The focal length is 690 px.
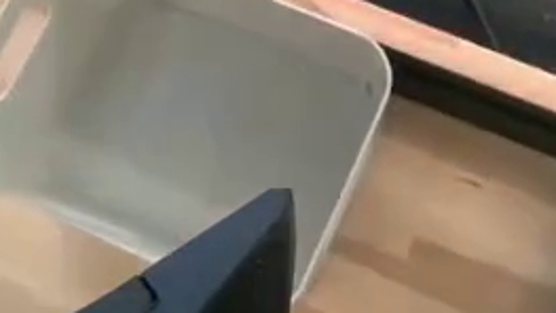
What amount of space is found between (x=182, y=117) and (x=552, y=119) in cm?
21.2

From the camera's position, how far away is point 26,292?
1.378 feet

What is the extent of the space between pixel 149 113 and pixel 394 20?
0.155m

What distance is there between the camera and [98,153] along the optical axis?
1.392 ft

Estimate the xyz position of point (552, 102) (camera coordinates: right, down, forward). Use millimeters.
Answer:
(151, -29, 359)

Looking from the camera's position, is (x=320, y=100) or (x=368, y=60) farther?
(x=320, y=100)

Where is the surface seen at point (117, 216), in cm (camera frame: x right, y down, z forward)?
(-8.9, 3.3, 41.6)

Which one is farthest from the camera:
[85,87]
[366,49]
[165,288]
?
[85,87]

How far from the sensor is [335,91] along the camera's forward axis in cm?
39.4

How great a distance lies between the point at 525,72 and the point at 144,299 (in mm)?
340

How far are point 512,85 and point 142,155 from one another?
0.217 m

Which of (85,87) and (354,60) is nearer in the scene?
(354,60)

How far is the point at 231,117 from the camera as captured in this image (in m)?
0.409

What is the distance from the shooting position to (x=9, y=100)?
0.386 metres

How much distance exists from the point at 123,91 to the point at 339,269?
0.166 m

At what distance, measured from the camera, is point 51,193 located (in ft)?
1.395

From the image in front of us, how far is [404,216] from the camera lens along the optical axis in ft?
1.254

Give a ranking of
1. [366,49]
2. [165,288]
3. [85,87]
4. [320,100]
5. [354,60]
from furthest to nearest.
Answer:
[85,87] > [320,100] > [354,60] > [366,49] > [165,288]

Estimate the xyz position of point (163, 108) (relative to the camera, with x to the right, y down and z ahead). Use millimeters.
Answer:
(-65, -29, 419)

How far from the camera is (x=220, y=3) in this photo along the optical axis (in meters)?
0.371

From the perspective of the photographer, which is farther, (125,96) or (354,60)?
(125,96)

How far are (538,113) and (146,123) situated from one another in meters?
0.226

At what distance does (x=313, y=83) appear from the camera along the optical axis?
39.7 centimetres
